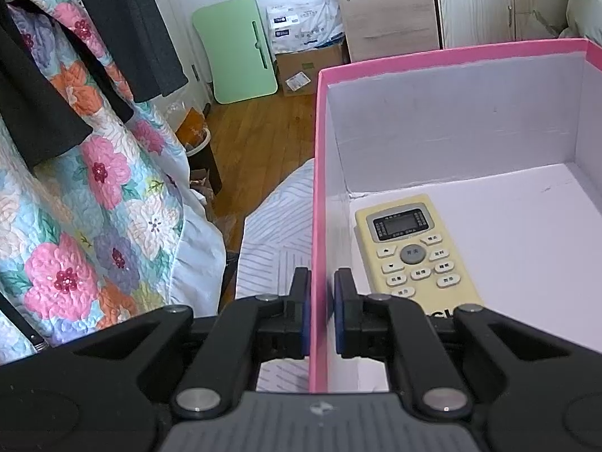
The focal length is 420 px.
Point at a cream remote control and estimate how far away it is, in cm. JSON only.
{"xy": [411, 257], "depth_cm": 24.6}
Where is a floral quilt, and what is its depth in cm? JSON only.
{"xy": [67, 283], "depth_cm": 60.9}
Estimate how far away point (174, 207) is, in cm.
103.4
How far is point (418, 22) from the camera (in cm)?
185.0
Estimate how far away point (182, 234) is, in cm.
103.3
